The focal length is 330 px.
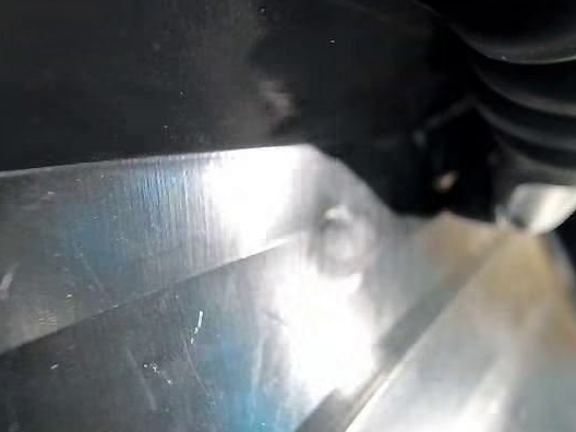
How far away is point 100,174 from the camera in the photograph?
1.94 inches

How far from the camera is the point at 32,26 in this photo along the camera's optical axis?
0.129ft

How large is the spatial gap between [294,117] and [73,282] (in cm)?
4.6

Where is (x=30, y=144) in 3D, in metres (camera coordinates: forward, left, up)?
(0.044, 0.032, 0.009)

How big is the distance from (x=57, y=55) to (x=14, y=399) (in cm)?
4.1

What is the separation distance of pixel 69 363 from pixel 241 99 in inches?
1.79

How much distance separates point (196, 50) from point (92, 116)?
1.7 centimetres

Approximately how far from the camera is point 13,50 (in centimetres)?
4.0

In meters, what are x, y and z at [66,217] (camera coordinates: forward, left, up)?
(0.047, 0.030, 0.000)

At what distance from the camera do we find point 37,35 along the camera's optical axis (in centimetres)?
4.0

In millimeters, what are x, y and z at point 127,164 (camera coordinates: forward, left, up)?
(52, 24, 8)

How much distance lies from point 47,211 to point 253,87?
0.035 m

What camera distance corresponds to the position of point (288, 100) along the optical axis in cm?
6.3

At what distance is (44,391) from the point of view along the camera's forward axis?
0.137 ft

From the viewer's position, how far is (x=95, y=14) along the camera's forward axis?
0.041 m

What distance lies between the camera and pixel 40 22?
39mm

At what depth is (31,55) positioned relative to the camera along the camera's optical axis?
0.041m
